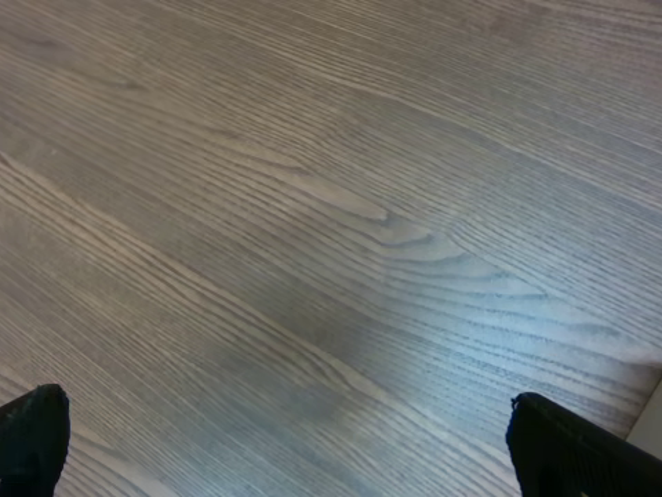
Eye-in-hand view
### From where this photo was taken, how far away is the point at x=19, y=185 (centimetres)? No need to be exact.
Roughly 41 centimetres.

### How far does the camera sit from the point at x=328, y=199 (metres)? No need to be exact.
Roughly 0.38 metres.

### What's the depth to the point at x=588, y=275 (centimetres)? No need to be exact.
Roughly 35 centimetres.

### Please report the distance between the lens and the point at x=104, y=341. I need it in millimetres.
Roughly 375 millimetres.

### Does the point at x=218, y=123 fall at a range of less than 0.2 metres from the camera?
No.

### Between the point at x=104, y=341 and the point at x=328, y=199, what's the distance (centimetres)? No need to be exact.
Roughly 23 centimetres.

